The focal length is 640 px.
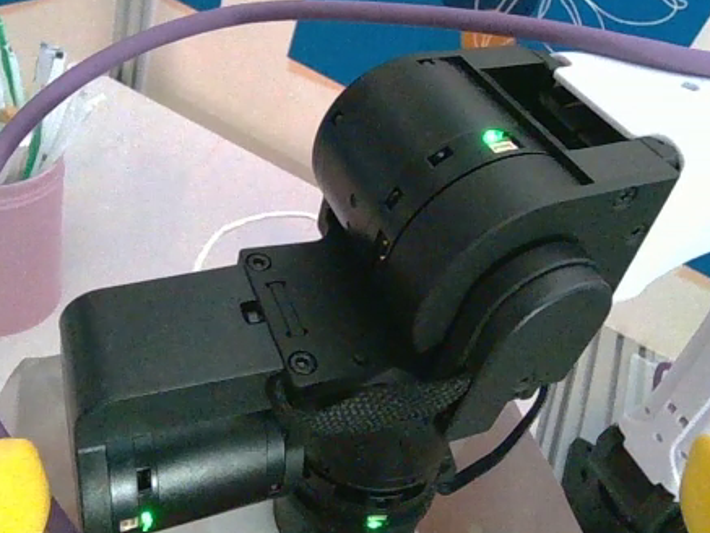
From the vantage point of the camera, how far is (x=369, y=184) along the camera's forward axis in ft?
0.504

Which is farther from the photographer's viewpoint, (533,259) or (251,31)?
(251,31)

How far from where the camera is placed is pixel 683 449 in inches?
16.55

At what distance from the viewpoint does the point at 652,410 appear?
0.437 m

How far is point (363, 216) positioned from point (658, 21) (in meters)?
0.608

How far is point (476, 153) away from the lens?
0.463ft

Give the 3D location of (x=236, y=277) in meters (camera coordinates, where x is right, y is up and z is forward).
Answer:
(-0.033, -0.003, 0.176)

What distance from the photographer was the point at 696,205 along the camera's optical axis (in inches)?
6.53

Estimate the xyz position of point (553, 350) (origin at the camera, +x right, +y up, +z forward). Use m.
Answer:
(0.045, -0.019, 0.148)

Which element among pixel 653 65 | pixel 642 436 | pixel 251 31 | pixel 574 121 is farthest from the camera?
pixel 251 31

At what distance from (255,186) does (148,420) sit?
2.203 feet

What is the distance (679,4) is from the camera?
2.010ft

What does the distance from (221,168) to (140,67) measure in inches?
9.31

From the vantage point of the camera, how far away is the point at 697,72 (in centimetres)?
18.3

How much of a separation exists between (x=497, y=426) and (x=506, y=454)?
12 millimetres

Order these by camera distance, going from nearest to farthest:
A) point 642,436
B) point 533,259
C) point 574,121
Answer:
point 533,259, point 574,121, point 642,436

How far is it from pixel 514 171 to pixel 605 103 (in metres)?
0.046

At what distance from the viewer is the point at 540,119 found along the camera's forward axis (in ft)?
0.533

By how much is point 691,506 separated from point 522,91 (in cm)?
11.2

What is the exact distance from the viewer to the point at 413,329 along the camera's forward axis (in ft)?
0.467

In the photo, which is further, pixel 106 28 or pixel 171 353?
pixel 106 28

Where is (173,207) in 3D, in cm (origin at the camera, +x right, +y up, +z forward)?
(-20.7, 6.8, 72.2)

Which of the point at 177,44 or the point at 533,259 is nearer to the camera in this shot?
the point at 533,259
